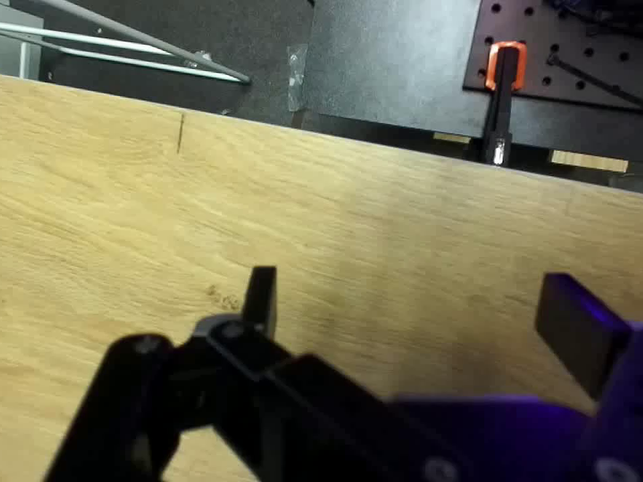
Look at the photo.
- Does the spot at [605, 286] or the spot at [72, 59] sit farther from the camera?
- The spot at [72, 59] is the more distant one.
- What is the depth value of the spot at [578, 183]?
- Estimated at 273 mm.
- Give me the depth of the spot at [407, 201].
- Maybe 291 mm.
